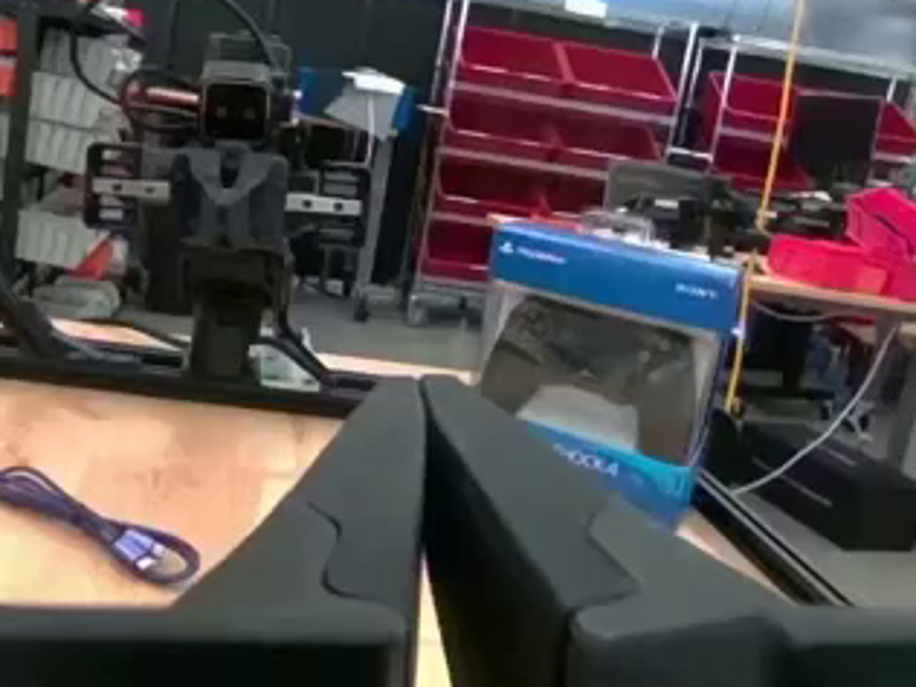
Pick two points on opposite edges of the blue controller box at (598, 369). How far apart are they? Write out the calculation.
Actual size ≈ 16.3 cm
Edges: (481, 342), (712, 397)
Size in pixels = √((712 − 481)² + (397 − 342)²) = 237 px
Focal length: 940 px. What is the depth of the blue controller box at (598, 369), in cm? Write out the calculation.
Depth = focal length × actual size / size in pixels = 940 × 16.3 / 237 = 64.6 cm
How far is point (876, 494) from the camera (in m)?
2.55
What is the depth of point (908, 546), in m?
2.59
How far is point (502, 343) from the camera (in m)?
0.69
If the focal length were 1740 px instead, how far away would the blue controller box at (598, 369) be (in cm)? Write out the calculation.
Depth = focal length × actual size / size in pixels = 1740 × 16.3 / 237 = 119.7 cm
